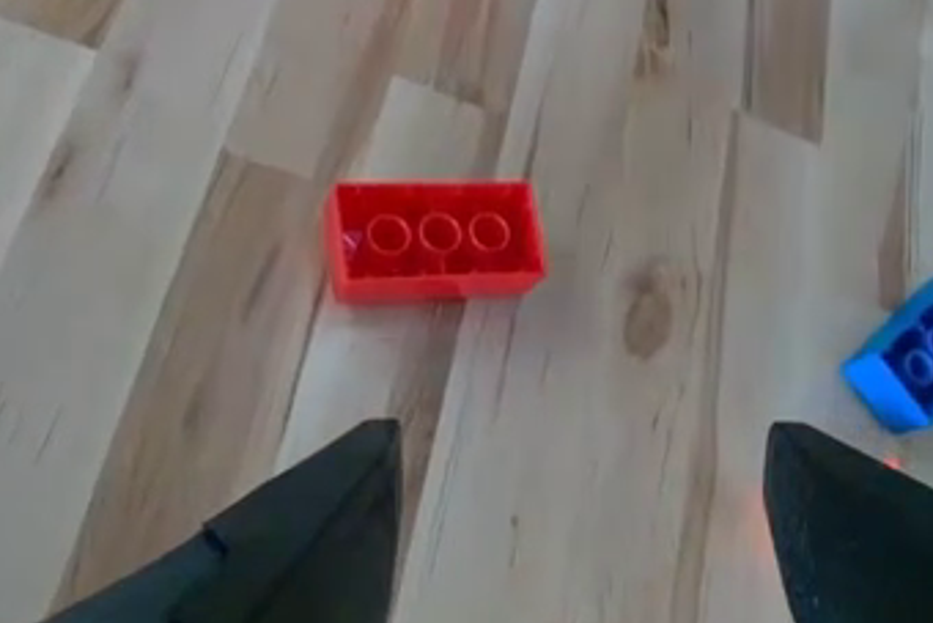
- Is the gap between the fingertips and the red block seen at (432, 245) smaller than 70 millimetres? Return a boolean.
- False
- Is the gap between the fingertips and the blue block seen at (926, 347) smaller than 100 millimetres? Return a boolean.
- False
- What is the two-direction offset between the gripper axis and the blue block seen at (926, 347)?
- 142 millimetres right / 69 millimetres down
